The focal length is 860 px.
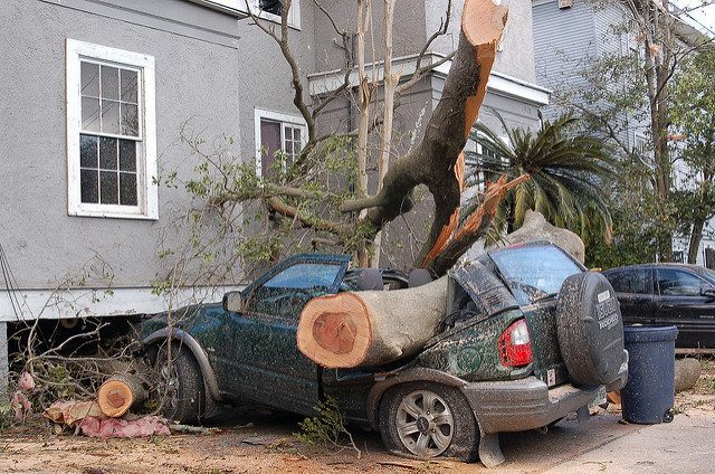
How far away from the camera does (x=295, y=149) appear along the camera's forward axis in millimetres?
15438

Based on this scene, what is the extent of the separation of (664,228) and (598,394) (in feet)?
36.7

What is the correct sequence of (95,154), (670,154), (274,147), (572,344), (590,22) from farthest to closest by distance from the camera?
(590,22)
(670,154)
(274,147)
(95,154)
(572,344)

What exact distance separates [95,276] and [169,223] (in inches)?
48.8

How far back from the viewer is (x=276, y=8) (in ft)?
50.5

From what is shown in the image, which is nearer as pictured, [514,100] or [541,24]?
[514,100]

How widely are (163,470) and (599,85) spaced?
16.2m

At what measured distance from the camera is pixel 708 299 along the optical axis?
12727 mm

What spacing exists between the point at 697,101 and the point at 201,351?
12973 millimetres

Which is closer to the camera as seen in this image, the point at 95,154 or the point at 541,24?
the point at 95,154

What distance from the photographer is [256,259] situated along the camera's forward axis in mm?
10492

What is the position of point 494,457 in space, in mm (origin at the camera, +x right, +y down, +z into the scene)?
(1055, 1702, 6602)

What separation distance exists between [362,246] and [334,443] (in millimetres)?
4044

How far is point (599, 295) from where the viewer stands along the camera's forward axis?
271 inches

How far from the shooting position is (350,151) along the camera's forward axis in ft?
38.5

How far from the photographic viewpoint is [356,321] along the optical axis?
6.57m

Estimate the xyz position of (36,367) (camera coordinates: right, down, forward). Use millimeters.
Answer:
(-3336, 1352, 8891)

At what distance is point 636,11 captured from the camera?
19.0 m

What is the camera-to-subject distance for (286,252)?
36.8 feet

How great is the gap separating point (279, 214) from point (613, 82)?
40.0ft

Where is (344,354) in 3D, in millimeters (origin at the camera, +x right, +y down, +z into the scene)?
(-100, 914, 6637)

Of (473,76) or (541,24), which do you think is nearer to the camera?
(473,76)

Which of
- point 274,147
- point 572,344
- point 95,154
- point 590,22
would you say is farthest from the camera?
point 590,22
